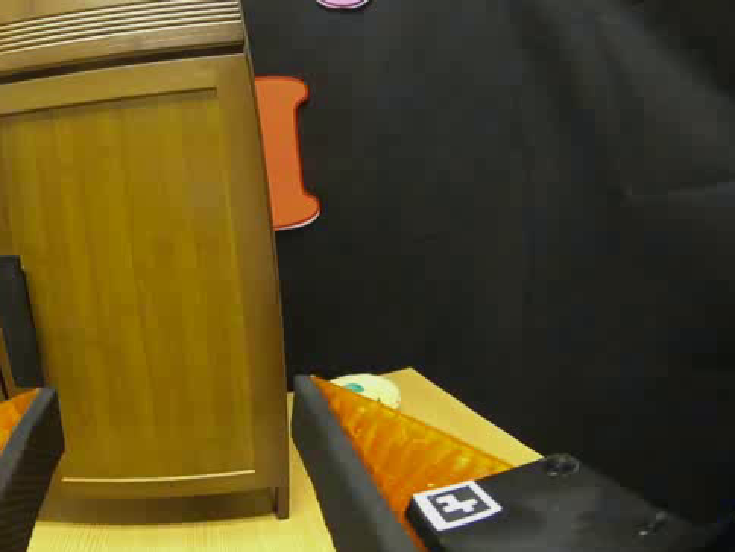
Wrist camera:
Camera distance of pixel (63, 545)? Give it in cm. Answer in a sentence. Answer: Its depth is about 48.0 cm.
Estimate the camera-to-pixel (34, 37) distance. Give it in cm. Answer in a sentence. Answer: That's 31.9 cm.
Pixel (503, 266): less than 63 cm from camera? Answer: no
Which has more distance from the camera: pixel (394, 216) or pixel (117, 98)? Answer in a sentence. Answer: Pixel (394, 216) sits farther back.
